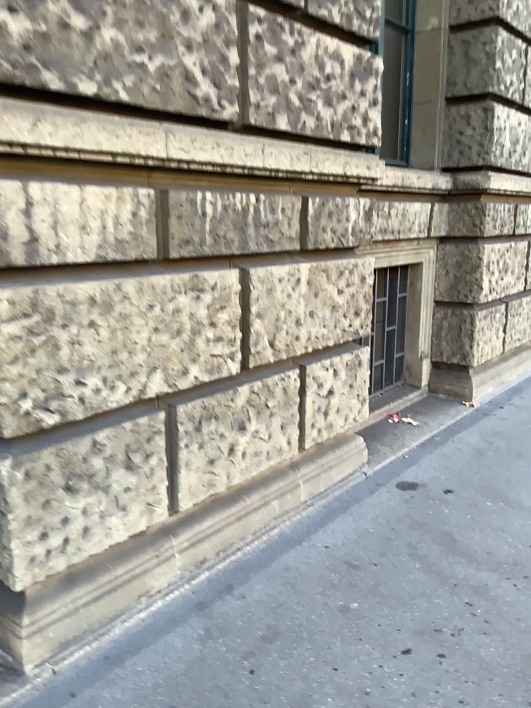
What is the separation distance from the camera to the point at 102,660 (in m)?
2.15

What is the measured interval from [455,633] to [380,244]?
2285 mm

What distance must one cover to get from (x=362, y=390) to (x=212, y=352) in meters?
1.22

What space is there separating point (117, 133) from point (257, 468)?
1.63 meters

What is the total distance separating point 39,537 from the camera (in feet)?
6.82

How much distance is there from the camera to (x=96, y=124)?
1977mm

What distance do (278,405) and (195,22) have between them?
5.43 ft

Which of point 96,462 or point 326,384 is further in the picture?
point 326,384

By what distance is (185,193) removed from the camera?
238cm

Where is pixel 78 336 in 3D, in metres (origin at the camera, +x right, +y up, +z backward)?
(-0.61, 0.06, -2.05)

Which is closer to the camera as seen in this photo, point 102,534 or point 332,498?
point 102,534

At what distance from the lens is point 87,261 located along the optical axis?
2066mm

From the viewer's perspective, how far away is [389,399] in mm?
4738

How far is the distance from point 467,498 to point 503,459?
624 millimetres

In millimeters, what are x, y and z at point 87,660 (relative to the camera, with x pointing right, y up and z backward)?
(-605, -1039, -2152)

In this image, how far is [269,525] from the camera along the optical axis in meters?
3.03

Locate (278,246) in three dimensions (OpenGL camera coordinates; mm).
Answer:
(61, 485, -2861)

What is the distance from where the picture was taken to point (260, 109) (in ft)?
8.61

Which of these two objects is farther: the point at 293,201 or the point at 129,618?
the point at 293,201

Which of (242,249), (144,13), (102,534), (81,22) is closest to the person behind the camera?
(81,22)

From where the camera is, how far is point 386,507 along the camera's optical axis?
3287mm

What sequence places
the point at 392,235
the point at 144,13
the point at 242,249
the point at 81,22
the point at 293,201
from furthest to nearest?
the point at 392,235, the point at 293,201, the point at 242,249, the point at 144,13, the point at 81,22

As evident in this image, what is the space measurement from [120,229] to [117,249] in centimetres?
7
